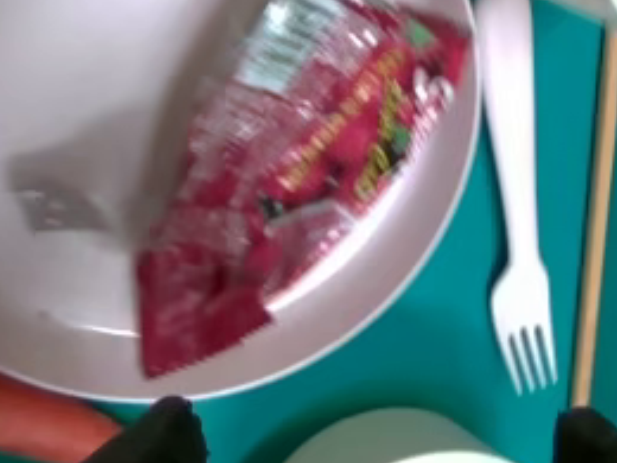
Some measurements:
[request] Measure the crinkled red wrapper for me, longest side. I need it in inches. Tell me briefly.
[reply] My estimate is 5.3 in.
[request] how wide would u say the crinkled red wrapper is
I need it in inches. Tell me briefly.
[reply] Probably around 2.3 in.
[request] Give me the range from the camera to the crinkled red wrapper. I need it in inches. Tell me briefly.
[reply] The depth is 8.7 in.
